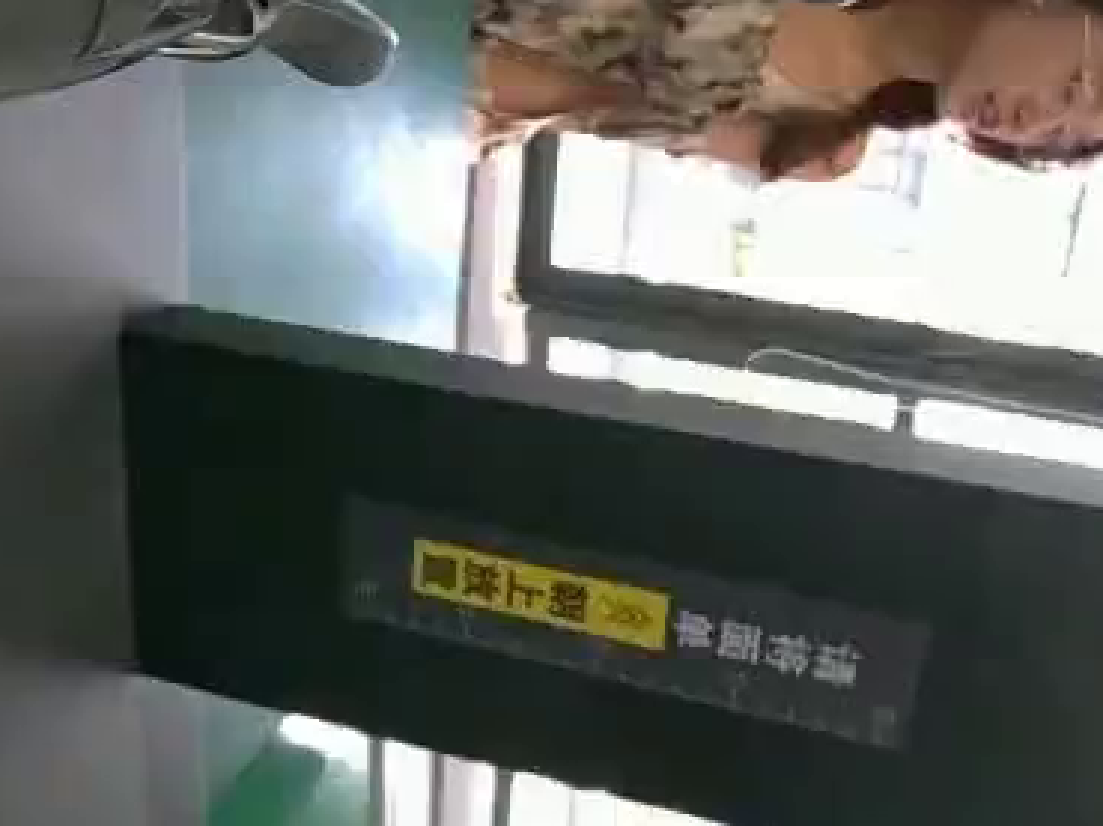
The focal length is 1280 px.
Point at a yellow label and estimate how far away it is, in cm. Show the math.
Location: (469, 579)
Opposite edges: (416, 565), (665, 624)
Span in pixels = sqrt((665 - 416)^2 + (624 - 565)^2) = 256 px
True span: about 8.8 cm
Distance = focal length * true span / span in pixels = 1280 * 8.8 / 256 = 44.0 cm
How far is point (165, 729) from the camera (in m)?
0.523
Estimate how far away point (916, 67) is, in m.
1.088
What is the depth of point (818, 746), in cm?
41.7
